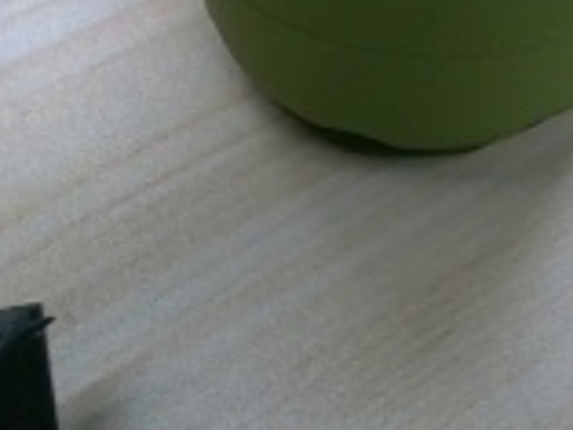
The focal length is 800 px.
From the camera, how far is the point at <173, 351>? Roughly is fine. 0.11 meters.
From the camera, how far is the point at <74, 289>? Roughly is fine. 0.11 meters.
From the camera, how far is the point at <297, 100>? Roughly is fine. 0.11 meters.
From the camera, how far is the point at <330, 191>? Roughly is fine. 0.12 meters.
